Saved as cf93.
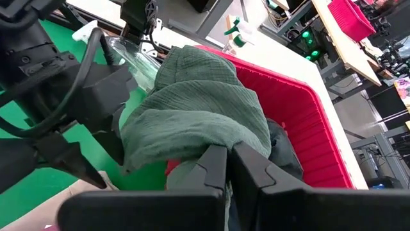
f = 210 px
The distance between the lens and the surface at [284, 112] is 0.695 m.
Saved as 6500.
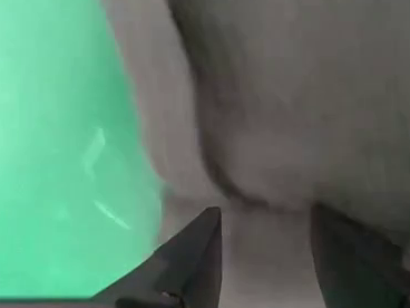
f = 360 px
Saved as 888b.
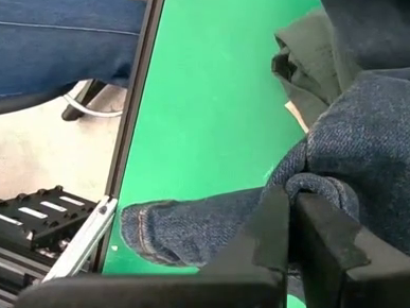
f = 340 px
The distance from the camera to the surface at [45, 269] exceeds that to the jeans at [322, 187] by 0.366 m.
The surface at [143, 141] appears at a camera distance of 0.435 m.
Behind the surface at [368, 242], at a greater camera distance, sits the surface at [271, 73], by 0.313 m.
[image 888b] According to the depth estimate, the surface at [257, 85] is 0.384 m from the camera.
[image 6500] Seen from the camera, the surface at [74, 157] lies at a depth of 0.148 m.
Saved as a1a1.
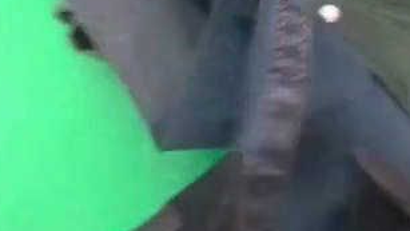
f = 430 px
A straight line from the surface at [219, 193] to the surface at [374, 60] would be 0.228 m long.
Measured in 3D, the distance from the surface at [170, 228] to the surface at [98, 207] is 0.337 m.
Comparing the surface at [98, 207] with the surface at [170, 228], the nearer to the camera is the surface at [170, 228].
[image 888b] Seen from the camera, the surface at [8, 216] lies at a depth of 0.535 m.
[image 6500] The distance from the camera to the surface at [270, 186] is 0.113 m.
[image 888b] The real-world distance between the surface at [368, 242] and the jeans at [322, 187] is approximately 0.034 m.
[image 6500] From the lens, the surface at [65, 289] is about 0.166 m away.
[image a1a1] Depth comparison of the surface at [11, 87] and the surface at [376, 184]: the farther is the surface at [11, 87].
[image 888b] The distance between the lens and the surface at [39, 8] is 0.565 m.
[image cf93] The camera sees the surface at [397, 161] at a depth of 2.377 m.
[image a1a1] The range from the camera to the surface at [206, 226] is 0.067 m.
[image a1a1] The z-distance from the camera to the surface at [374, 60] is 0.272 m.
